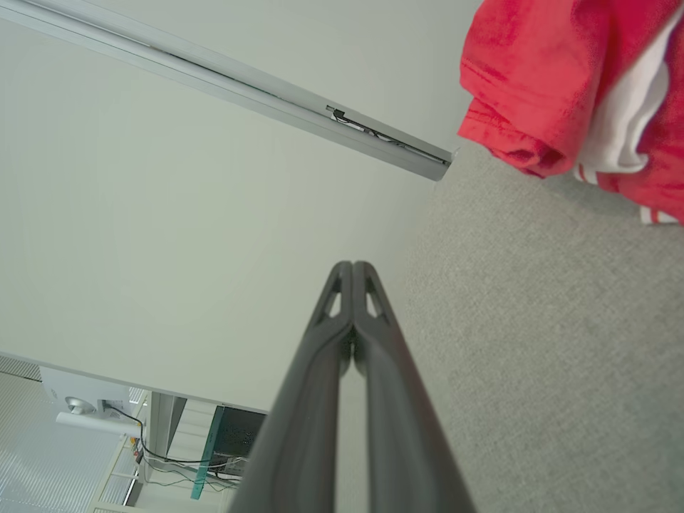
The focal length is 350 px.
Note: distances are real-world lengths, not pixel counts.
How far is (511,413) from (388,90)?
1.889ft

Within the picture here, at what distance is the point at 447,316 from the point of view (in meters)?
0.281

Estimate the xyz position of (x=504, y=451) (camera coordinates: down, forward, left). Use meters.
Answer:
(0.108, 0.189, -0.090)

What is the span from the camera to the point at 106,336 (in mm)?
1018

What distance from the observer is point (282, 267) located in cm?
86.2

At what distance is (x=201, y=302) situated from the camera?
0.934 metres

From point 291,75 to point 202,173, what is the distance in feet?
0.880

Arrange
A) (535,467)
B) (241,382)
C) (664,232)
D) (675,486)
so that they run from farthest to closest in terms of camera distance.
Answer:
1. (241,382)
2. (535,467)
3. (664,232)
4. (675,486)

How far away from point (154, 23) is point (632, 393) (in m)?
0.748

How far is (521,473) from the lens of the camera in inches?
6.87

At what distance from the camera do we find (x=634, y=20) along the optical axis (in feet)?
0.376

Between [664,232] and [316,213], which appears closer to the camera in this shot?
[664,232]

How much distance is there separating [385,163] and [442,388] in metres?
0.526

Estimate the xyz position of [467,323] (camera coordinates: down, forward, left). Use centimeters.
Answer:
(4.9, 25.1, -9.1)

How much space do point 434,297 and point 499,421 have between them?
13.0 cm

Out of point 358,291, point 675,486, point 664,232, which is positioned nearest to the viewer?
point 358,291

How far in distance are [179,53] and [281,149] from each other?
0.743 feet

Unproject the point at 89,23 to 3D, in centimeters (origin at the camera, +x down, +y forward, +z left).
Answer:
(-38.6, 57.0, 41.8)

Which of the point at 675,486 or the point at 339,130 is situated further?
the point at 339,130

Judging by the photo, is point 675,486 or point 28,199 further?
point 28,199

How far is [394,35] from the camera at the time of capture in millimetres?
564

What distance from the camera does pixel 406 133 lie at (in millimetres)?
667

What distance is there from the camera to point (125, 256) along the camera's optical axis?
846mm
